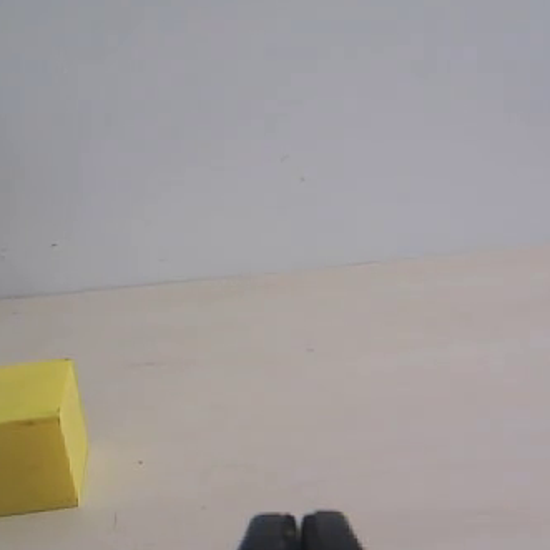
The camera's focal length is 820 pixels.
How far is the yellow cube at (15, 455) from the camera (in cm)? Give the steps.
True size: about 7.3 cm
Edge pixels: (4, 366), (22, 513)
Apparent size = sqrt((22 - 4)^2 + (513 - 366)^2) = 148 px
Depth = focal length * true size / apparent size = 820 * 7.3 / 148 = 40.4 cm
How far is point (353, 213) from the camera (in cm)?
60.6
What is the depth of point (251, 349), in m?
0.519
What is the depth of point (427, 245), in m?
0.628
